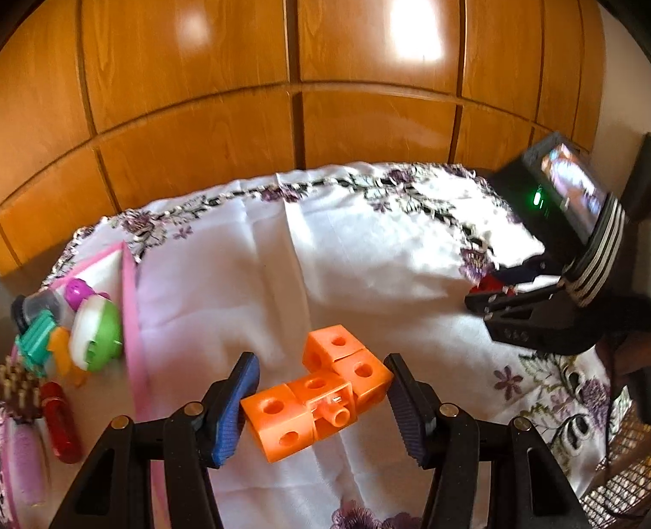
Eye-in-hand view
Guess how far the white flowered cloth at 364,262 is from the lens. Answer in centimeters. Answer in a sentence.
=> From where the picture was taken, the white flowered cloth at 364,262 is about 26.0 cm away.
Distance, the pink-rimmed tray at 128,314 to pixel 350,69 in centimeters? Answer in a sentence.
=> The real-world distance between the pink-rimmed tray at 128,314 and pixel 350,69 is approximately 51.1 cm.
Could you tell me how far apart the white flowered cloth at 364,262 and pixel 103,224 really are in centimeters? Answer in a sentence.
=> The distance from the white flowered cloth at 364,262 to pixel 103,224 is 44.8 cm.
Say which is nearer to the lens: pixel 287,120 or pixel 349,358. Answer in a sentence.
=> The nearer to the camera, of pixel 287,120 and pixel 349,358, is pixel 349,358.
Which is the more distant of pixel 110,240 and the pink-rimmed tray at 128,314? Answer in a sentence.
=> Of pixel 110,240 and the pink-rimmed tray at 128,314, the more remote from the camera is pixel 110,240.
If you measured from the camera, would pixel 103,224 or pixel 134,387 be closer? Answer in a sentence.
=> Of pixel 103,224 and pixel 134,387, the one in front from the camera's view is pixel 134,387.
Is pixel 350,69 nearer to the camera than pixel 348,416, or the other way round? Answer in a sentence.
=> The nearer to the camera, of pixel 348,416 and pixel 350,69, is pixel 348,416.
